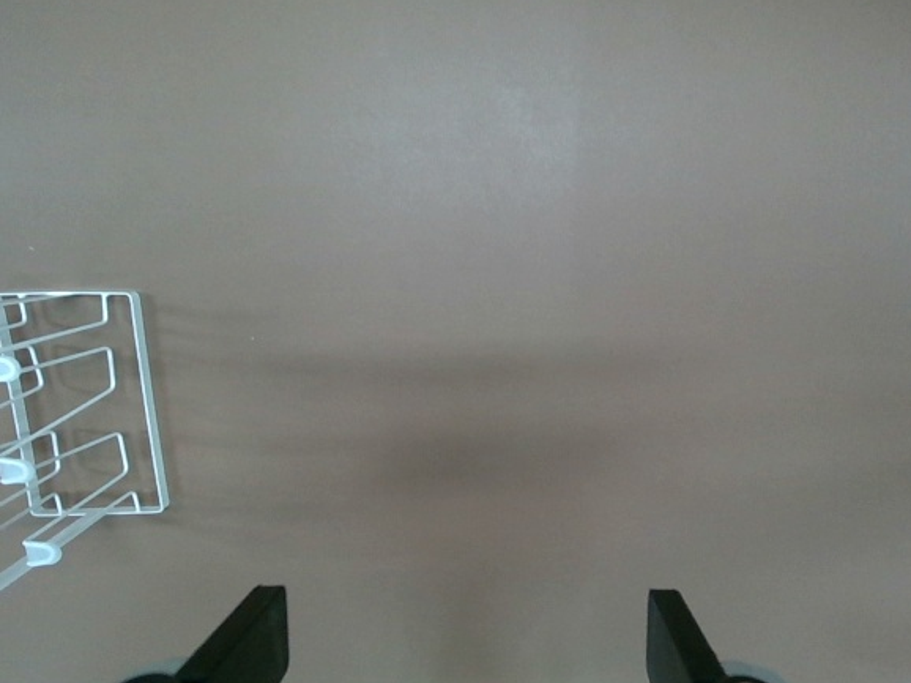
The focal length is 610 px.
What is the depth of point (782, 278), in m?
0.600
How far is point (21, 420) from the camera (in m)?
0.603
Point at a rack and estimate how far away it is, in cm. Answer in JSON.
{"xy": [95, 407], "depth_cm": 60.7}
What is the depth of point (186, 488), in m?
0.632
